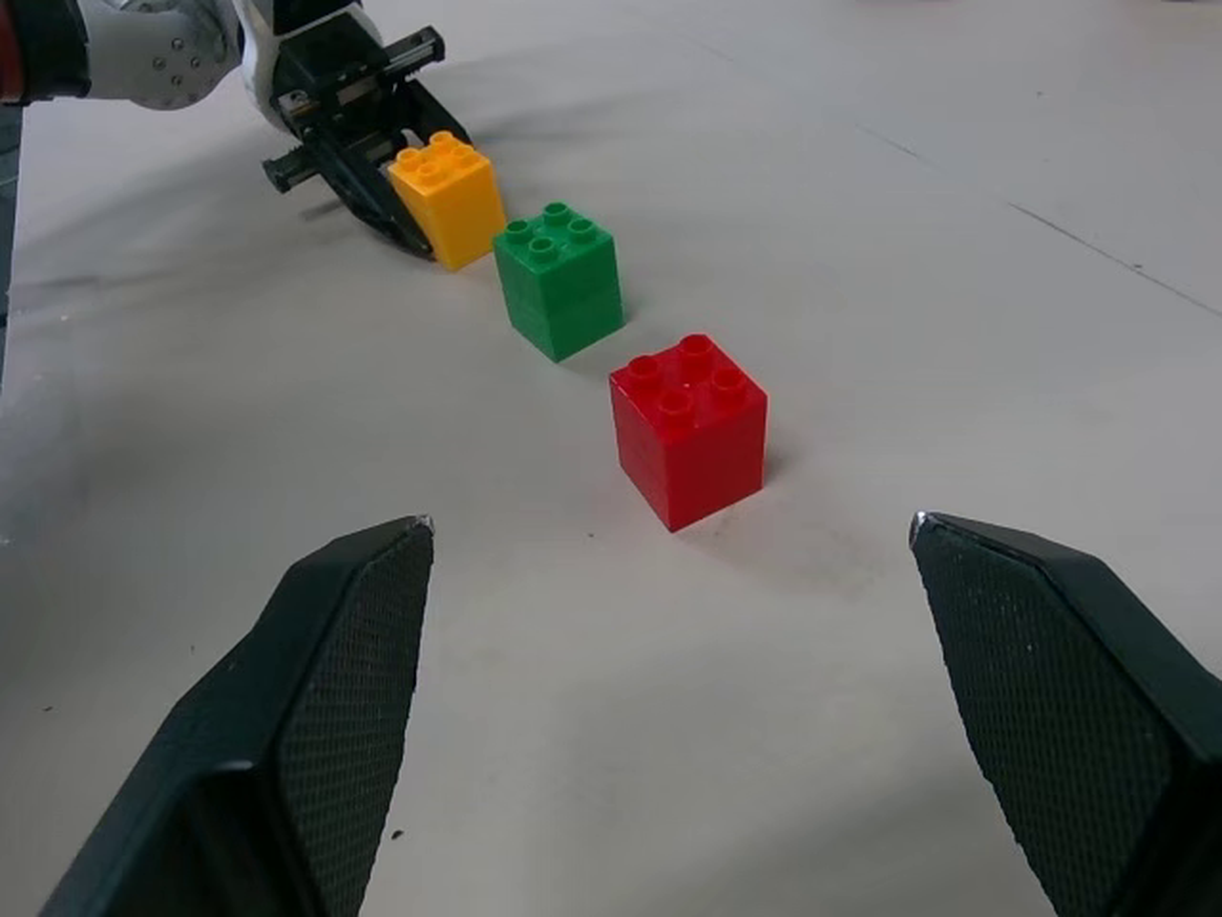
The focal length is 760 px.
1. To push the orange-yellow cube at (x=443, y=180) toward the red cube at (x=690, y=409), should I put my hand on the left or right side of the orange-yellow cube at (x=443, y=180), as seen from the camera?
left
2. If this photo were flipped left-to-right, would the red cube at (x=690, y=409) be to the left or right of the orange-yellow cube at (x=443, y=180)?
left
